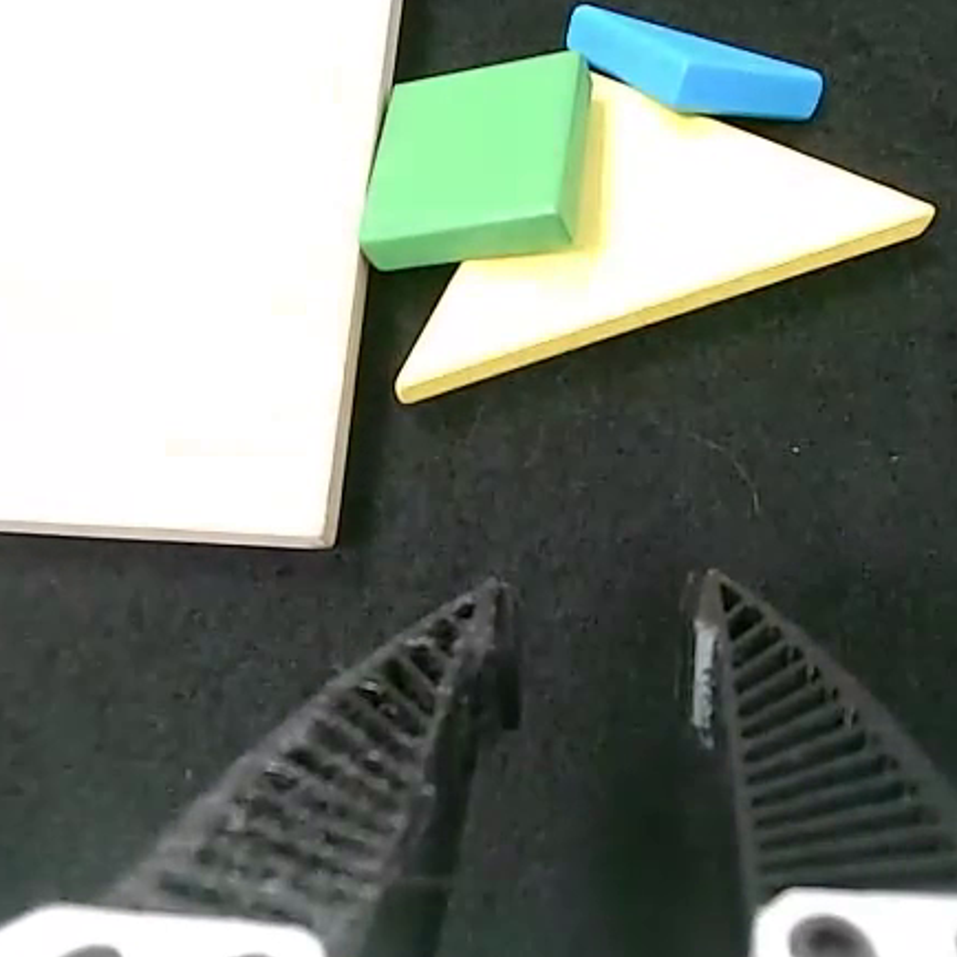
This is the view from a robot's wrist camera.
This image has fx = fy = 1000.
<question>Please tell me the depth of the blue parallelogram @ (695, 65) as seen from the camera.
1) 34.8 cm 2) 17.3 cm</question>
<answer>2)</answer>
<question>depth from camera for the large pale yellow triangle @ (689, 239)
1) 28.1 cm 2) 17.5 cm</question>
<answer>2)</answer>
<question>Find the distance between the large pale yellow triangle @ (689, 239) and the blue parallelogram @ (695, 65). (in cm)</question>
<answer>3.0 cm</answer>
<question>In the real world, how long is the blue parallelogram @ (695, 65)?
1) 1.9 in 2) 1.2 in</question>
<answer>1)</answer>
